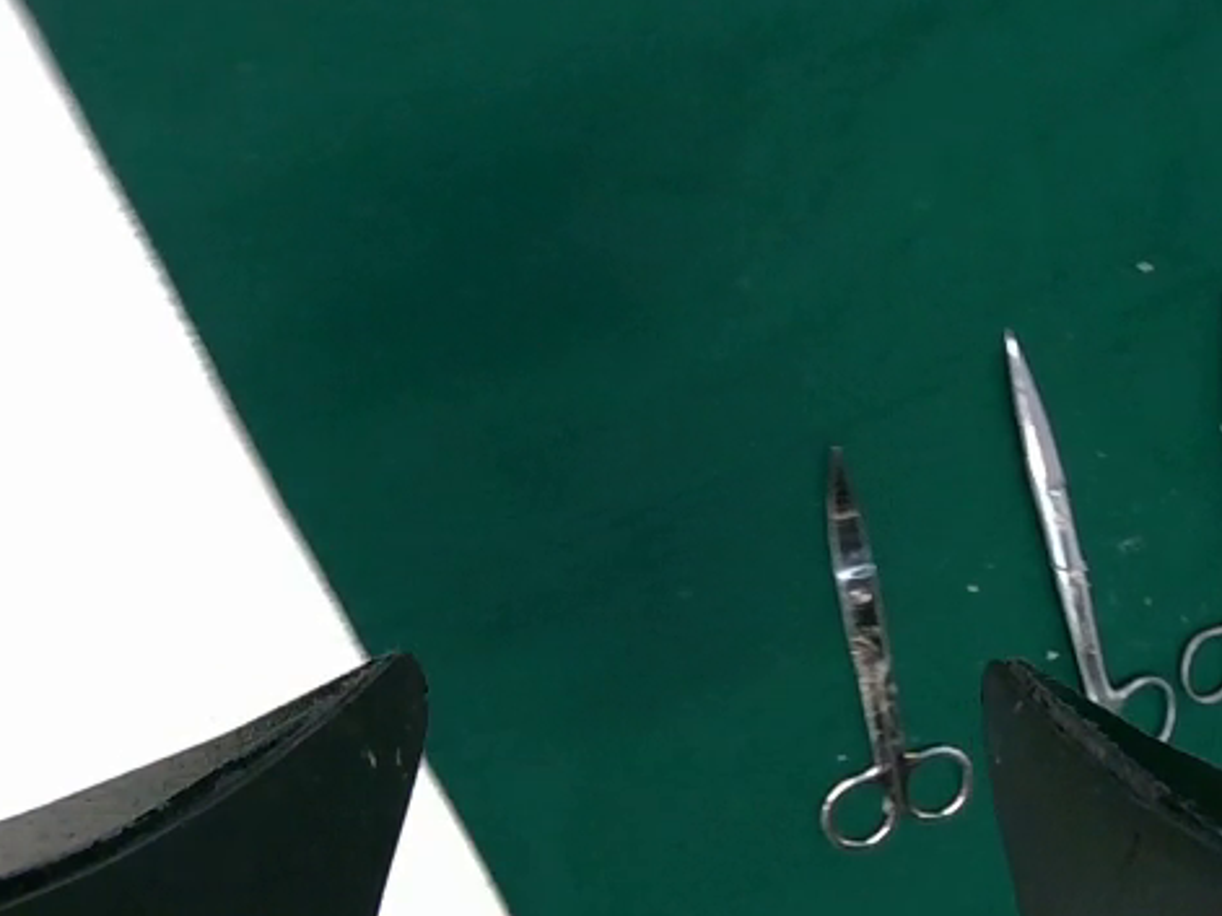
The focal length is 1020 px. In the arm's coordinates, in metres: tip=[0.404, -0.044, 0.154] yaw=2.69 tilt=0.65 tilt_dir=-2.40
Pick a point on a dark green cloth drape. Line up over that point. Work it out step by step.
Dark green cloth drape: pixel (551, 232)
Where the gripper would land: (595, 489)
Offset right in the image ≈ -0.008 m
Offset up in the image ≈ 0.065 m
Image right, in the arm's axes = (cos(yaw), sin(yaw)) = (cos(2.69), sin(2.69)) = (-0.900, 0.436)
Image up, in the arm's axes = (-sin(yaw), cos(yaw)) = (-0.436, -0.900)
Move = offset right × image right + offset up × image up = -0.008 × (-0.900, 0.436) + 0.065 × (-0.436, -0.900) = (-0.021, -0.062) m
Goal = tip + move = (0.404, -0.044) + (-0.021, -0.062) = (0.383, -0.106) m
Distance to move = √((-0.021)² + (-0.062)²) = 0.065 m
Lined up to begin with (within 0.02 m)? 0.065 ≥ 0.02, so no
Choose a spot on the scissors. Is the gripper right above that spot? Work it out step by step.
Scissors: pixel (891, 769)
Where the gripper would land: (595, 489)
Offset right in the image ≈ 0.091 m
Offset up in the image ≈ -0.096 m
Image right, in the arm's axes = (cos(yaw), sin(yaw)) = (cos(2.69), sin(2.69)) = (-0.900, 0.436)
Image up, in the arm's axes = (-sin(yaw), cos(yaw)) = (-0.436, -0.900)
Move = offset right × image right + offset up × image up = 0.091 × (-0.900, 0.436) + (-0.096) × (-0.436, -0.900) = (-0.040, 0.126) m
Goal = tip + move = (0.404, -0.044) + (-0.040, 0.126) = (0.364, 0.082) m
Distance to move = √((-0.040)² + 0.126²) = 0.132 m
Lined up (within 0.02 m)? 0.132 ≥ 0.02, so no
